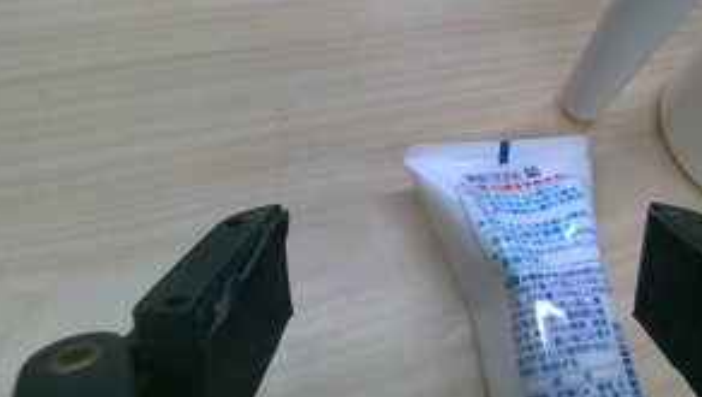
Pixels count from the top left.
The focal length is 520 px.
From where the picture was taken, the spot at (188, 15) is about 201 mm away.
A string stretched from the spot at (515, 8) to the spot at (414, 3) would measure 42 mm.
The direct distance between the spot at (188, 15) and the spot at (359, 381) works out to 144 mm.
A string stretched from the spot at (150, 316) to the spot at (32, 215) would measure 127 mm.
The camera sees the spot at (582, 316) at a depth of 121 mm.
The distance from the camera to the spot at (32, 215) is 172 mm.
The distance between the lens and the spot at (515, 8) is 207 mm.
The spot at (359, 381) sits 153 mm from the camera.
